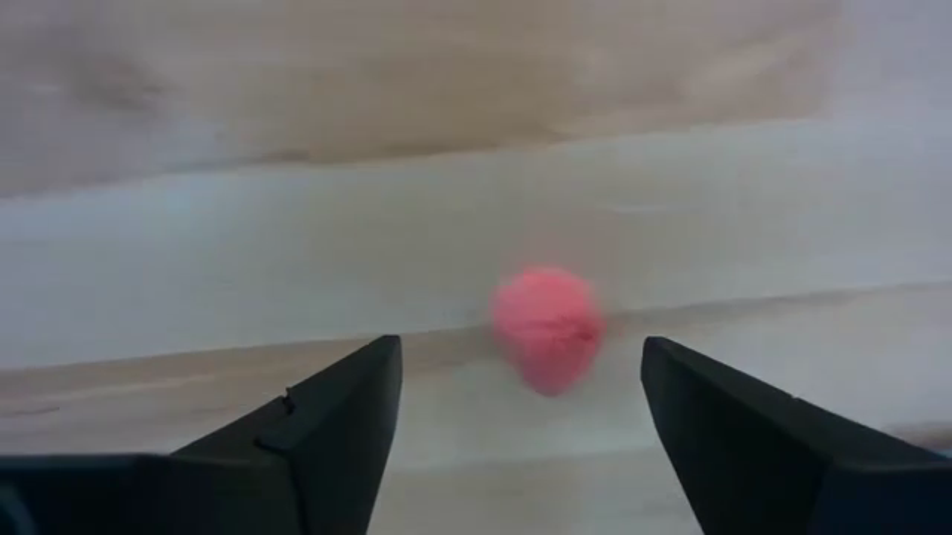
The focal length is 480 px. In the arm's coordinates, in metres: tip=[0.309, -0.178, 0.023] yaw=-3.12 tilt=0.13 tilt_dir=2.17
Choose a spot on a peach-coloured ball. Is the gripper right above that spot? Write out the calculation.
Peach-coloured ball: pixel (546, 317)
Spot straight below the gripper: (515, 319)
Error right in the image ≈ 0.008 m
Error up in the image ≈ 0.000 m
Image right, in the arm's axes = (cos(yaw), sin(yaw)) = (cos(-3.12), sin(-3.12)) = (-1.000, -0.022)
Image up, in the arm's axes = (-sin(yaw), cos(yaw)) = (0.022, -1.000)
Move = error right · image right + error up · image up = 0.008 · (-1.000, -0.022) + 0.000 · (0.022, -1.000) = (-0.008, 0.000) m
New position = tip + move = (0.309, -0.178) + (-0.008, 0.000) = (0.301, -0.178) m
Distance to move = √((-0.008)² + 0.000²) = 0.008 m
Lined up (within 0.02 m)? 0.008 < 0.02, so yes
